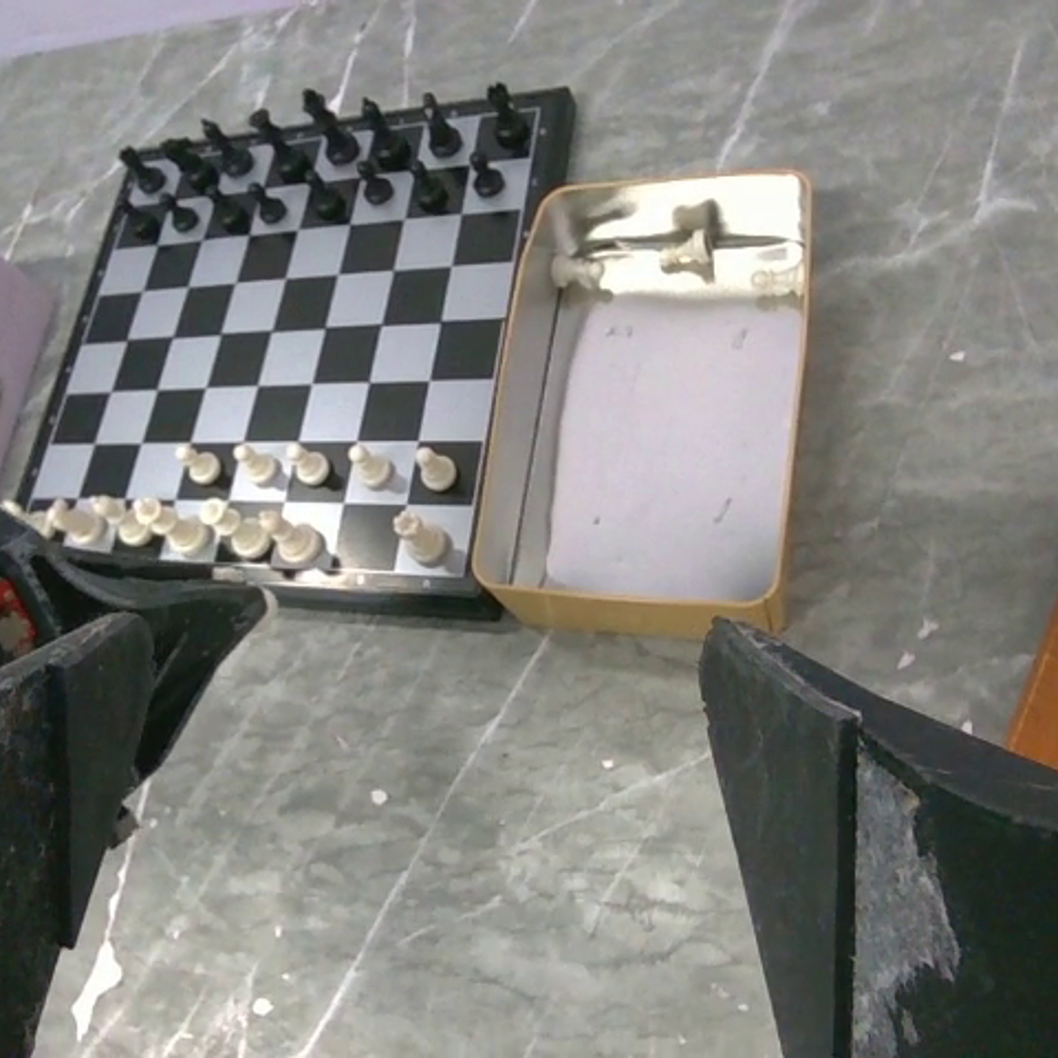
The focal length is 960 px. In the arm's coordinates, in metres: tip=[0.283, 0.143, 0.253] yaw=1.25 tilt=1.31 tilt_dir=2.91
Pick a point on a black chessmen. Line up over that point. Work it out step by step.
Black chessmen: at (446, 142)
Spot straight below the gripper: (660, 830)
Gap right in the picture ≈ -0.077 m
Gap up in the picture ≈ 0.345 m
Picture right, in the arm's axes = (cos(yaw), sin(yaw)) = (cos(1.25), sin(1.25)) = (0.315, 0.949)
Picture up, in the arm's axes = (-sin(yaw), cos(yaw)) = (-0.949, 0.315)
Move = gap right × picture right + gap up × picture up = -0.077 × (0.315, 0.949) + 0.345 × (-0.949, 0.315) = (-0.352, 0.036) m
New position = tip + move = (0.283, 0.143) + (-0.352, 0.036) = (-0.069, 0.179) m
Length of the move = √((-0.352)² + 0.036²) = 0.354 m
Lined up before the move (within 0.02 m)? 0.354 ≥ 0.02, so no
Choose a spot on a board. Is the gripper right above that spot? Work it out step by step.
Board: at (303, 329)
Spot straight below the gripper: (660, 830)
Gap right in the picture ≈ -0.157 m
Gap up in the picture ≈ 0.251 m
Picture right, in the arm's axes = (cos(yaw), sin(yaw)) = (cos(1.25), sin(1.25)) = (0.315, 0.949)
Picture up, in the arm's axes = (-sin(yaw), cos(yaw)) = (-0.949, 0.315)
Move = gap right × picture right + gap up × picture up = -0.157 × (0.315, 0.949) + 0.251 × (-0.949, 0.315) = (-0.288, -0.070) m
New position = tip + move = (0.283, 0.143) + (-0.288, -0.070) = (-0.005, 0.073) m
Length of the move = √((-0.288)² + (-0.070)²) = 0.296 m
Lined up (within 0.02 m)? 0.296 ≥ 0.02, so no
